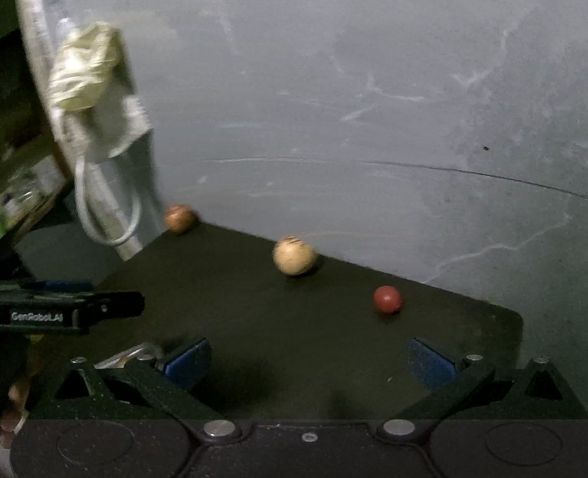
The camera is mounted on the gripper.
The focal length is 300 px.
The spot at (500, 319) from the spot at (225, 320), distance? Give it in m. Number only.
0.327
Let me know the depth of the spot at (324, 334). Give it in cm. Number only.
31.6
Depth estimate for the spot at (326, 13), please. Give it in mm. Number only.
227
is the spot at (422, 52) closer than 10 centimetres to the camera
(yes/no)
no
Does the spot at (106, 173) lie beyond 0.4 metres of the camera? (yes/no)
yes
